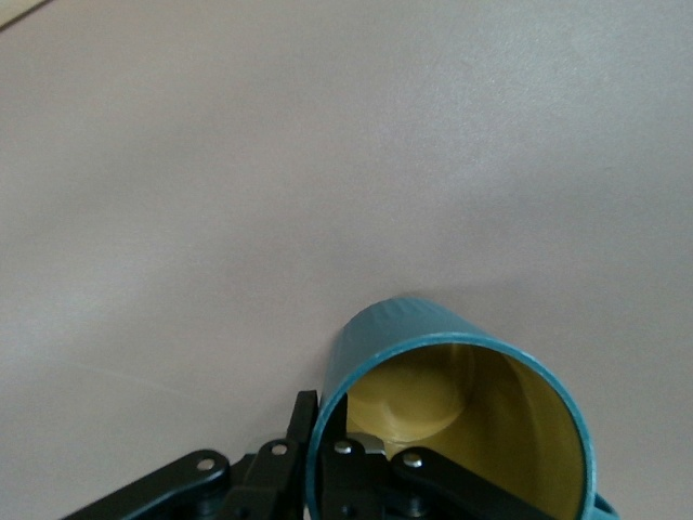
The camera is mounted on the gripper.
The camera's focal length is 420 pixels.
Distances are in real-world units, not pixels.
Operator: how far away is the spot at x=519, y=211 from the spot at x=297, y=206
Robot: 0.117 meters
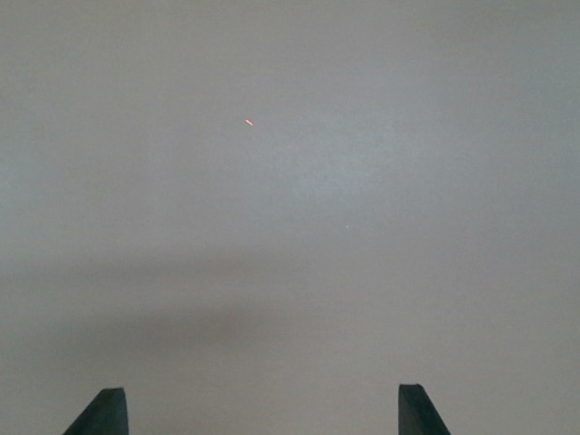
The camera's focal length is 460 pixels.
Operator: how far away is the spot at x=511, y=407 from the spot at x=459, y=75
Robot: 0.478 meters
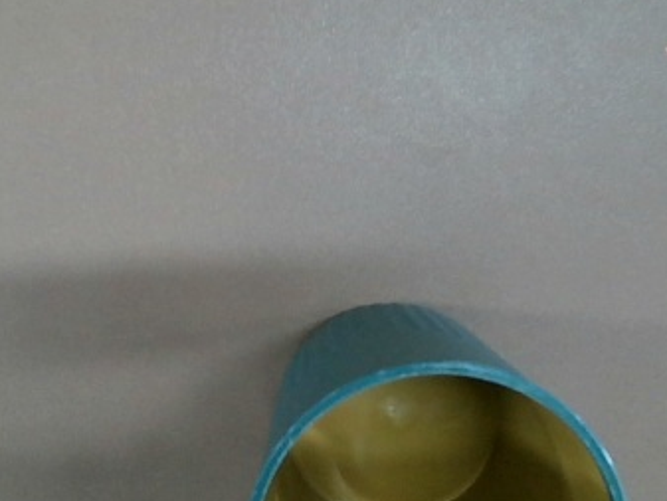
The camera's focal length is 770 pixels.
Operator: how far away is the spot at x=644, y=56 from the spot at x=159, y=131
Robot: 0.152 meters
